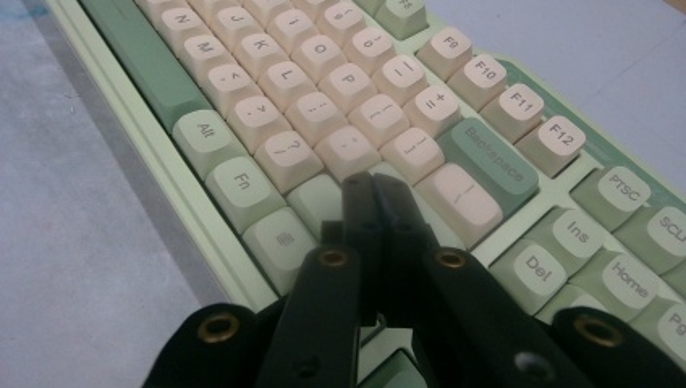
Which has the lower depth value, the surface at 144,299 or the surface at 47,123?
Between the surface at 47,123 and the surface at 144,299, the nearer to the camera turns out to be the surface at 144,299.
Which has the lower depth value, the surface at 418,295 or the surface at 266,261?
Between the surface at 266,261 and the surface at 418,295, the nearer to the camera turns out to be the surface at 418,295.
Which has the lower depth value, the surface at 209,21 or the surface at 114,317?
Between the surface at 114,317 and the surface at 209,21, the nearer to the camera turns out to be the surface at 114,317.
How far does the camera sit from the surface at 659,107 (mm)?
The distance from the camera to the surface at 659,107 is 209 mm.
